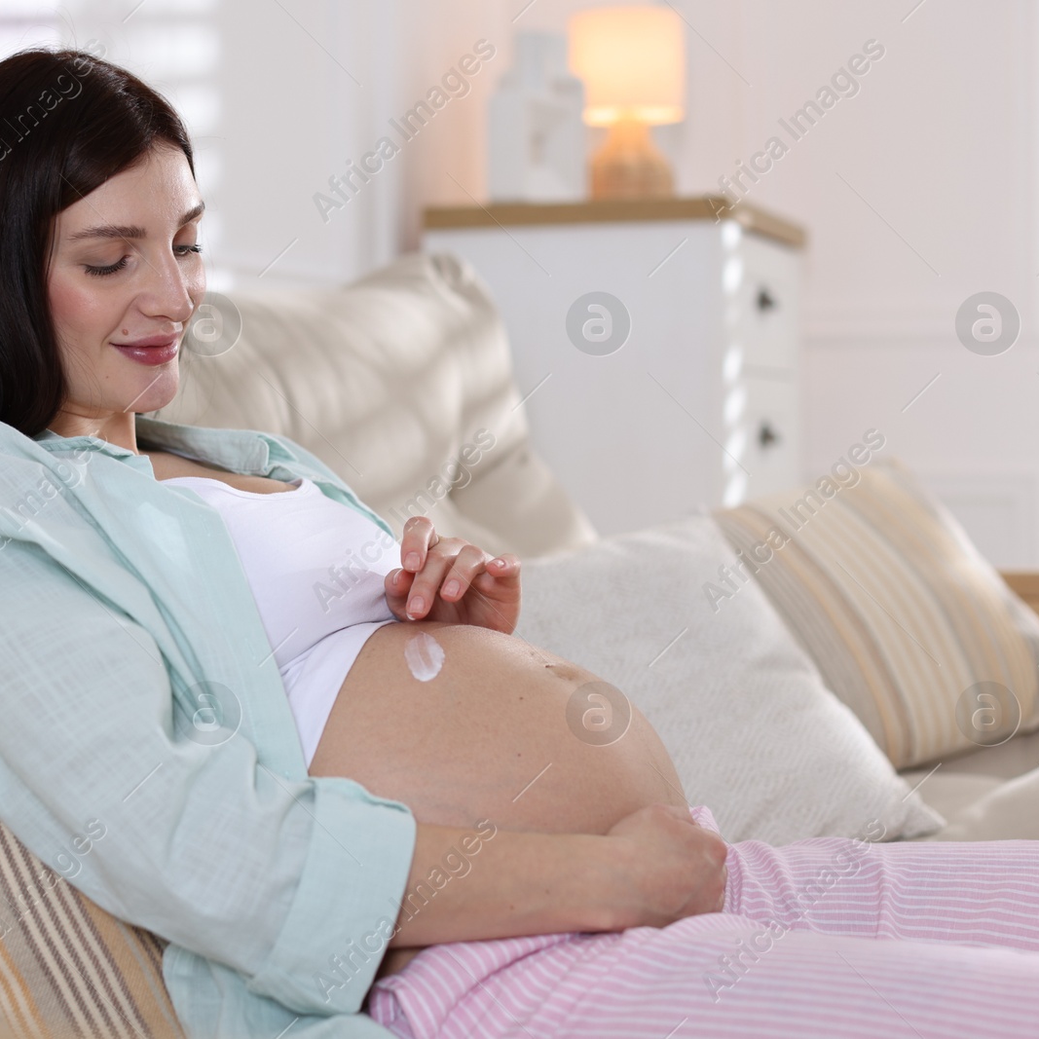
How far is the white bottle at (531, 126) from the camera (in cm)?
283.4
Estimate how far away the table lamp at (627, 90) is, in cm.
294.3
